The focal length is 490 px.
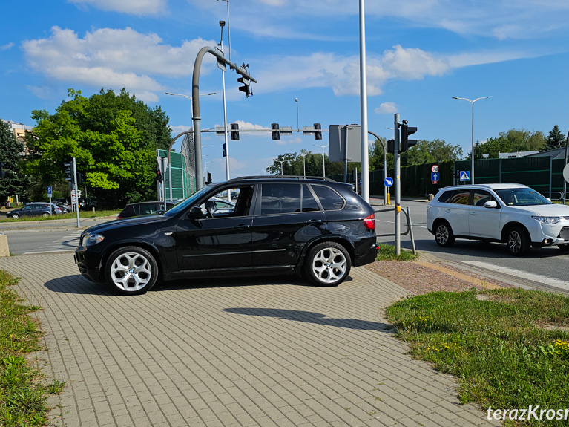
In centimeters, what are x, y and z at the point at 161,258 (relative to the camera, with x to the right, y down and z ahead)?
(-183, 66, 737)

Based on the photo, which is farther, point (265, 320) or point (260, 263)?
point (260, 263)

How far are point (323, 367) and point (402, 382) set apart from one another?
2.23 feet

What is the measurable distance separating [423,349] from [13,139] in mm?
85444

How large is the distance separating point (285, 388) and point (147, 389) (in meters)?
1.06

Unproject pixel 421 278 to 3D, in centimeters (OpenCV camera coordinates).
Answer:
(235, 112, 841)

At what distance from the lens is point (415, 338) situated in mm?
4809

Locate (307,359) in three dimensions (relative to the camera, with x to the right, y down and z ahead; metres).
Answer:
(0.20, 1.29, 4.36)

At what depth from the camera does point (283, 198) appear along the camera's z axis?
7.93 metres

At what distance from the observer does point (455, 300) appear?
6.34 meters

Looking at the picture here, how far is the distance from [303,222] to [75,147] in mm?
46423

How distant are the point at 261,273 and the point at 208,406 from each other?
4.29 m

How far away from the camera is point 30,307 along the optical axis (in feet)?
21.1

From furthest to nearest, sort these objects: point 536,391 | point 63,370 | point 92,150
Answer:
point 92,150 → point 63,370 → point 536,391

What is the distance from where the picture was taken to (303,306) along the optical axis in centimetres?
643

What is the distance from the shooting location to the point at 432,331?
16.5 ft

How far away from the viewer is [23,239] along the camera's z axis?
20523 millimetres

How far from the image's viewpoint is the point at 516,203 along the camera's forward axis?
11.9 m

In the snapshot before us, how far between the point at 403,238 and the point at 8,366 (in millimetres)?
13147

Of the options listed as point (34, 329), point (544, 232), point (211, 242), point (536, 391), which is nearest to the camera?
point (536, 391)

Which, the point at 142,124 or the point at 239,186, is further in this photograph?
the point at 142,124

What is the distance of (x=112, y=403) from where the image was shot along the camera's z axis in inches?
140

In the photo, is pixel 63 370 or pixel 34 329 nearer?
pixel 63 370
